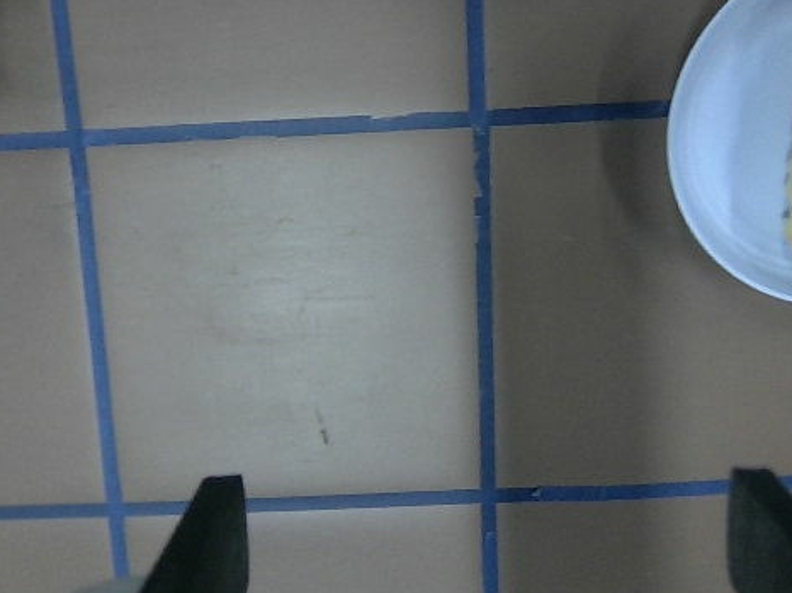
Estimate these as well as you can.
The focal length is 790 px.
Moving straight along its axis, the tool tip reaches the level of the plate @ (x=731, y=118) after 32.4 centimeters.
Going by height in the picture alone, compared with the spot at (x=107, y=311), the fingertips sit lower.
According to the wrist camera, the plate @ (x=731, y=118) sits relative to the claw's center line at 7.6 centimeters up.
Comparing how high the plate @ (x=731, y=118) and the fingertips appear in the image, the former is higher.
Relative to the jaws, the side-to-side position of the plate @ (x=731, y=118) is 17.5 centimeters to the right.
